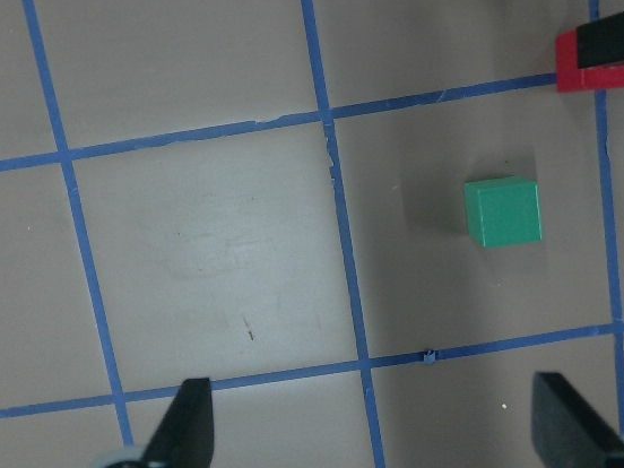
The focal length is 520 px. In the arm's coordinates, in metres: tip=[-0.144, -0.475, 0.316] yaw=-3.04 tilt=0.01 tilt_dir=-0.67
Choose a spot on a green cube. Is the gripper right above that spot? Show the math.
Green cube: at (501, 207)
Where the gripper would land: (346, 224)
Error right in the picture: about 0.125 m
Error up in the picture: about 0.019 m
Picture right, in the arm's axes = (cos(yaw), sin(yaw)) = (cos(-3.04), sin(-3.04)) = (-0.995, -0.101)
Picture up, in the arm's axes = (-sin(yaw), cos(yaw)) = (0.101, -0.995)
Move = error right * picture right + error up * picture up = 0.125 * (-0.995, -0.101) + 0.019 * (0.101, -0.995) = (-0.122, -0.032) m
New position = tip + move = (-0.144, -0.475) + (-0.122, -0.032) = (-0.266, -0.507) m
Distance to move = sqrt((-0.122)^2 + (-0.032)^2) = 0.126 m
Lined up (within 0.02 m)? 0.126 >= 0.02, so no
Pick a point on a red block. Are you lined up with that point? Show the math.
Red block: at (571, 78)
Where the gripper would land: (346, 224)
Error right in the picture: about 0.186 m
Error up in the picture: about 0.122 m
Picture right, in the arm's axes = (cos(yaw), sin(yaw)) = (cos(-3.04), sin(-3.04)) = (-0.995, -0.101)
Picture up, in the arm's axes = (-sin(yaw), cos(yaw)) = (0.101, -0.995)
Move = error right * picture right + error up * picture up = 0.186 * (-0.995, -0.101) + 0.122 * (0.101, -0.995) = (-0.173, -0.140) m
New position = tip + move = (-0.144, -0.475) + (-0.173, -0.140) = (-0.317, -0.615) m
Distance to move = sqrt((-0.173)^2 + (-0.140)^2) = 0.223 m
Lined up (within 0.02 m)? 0.223 >= 0.02, so no
